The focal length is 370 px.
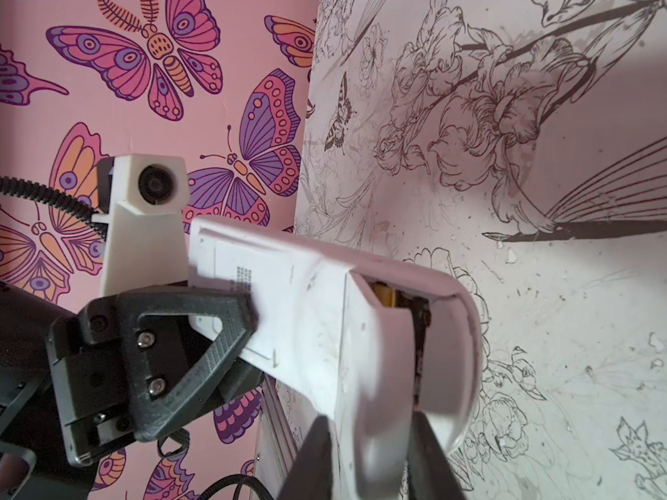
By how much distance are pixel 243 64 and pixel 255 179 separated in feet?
0.532

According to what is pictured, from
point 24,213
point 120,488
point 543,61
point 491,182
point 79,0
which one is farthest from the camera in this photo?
point 120,488

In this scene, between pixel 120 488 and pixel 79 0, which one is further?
pixel 120 488

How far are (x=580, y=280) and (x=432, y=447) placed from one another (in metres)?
0.118

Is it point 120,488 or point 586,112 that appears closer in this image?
point 586,112

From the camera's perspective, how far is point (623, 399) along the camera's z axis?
0.140 metres

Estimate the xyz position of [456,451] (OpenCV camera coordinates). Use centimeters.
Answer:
(7.5, 11.2, 22.8)

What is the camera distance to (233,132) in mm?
583

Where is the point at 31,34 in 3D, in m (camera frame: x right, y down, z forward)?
(-0.367, -0.250, 0.480)

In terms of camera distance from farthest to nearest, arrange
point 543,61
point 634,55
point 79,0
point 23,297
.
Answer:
point 79,0, point 23,297, point 543,61, point 634,55

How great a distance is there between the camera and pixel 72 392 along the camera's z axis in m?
0.183

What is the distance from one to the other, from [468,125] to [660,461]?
17.4cm

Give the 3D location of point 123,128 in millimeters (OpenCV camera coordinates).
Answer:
(-285, -159, 535)

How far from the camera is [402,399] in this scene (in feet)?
0.300

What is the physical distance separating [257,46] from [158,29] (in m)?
0.132

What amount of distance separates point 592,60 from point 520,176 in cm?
5.7

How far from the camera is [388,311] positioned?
102 millimetres

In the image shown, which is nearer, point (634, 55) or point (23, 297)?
point (634, 55)

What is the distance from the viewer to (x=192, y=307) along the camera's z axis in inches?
6.88

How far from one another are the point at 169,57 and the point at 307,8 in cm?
21.8

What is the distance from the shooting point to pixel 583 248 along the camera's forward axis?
0.154 metres

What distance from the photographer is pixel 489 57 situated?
0.207 meters

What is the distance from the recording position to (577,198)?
15.7 cm
